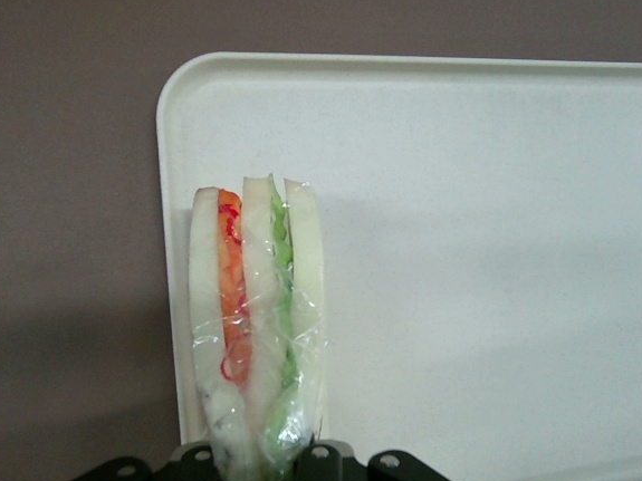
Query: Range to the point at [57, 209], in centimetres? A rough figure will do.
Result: Approximately 21 cm.
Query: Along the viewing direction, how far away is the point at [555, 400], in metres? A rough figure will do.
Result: I'd say 0.26 m.
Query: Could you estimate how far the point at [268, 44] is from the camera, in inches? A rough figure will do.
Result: 9 in or so.
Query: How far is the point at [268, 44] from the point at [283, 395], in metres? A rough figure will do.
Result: I get 0.19 m.
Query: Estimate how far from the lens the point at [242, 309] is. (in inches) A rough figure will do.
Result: Looks like 5 in.
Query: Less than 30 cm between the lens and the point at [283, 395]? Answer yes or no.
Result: Yes
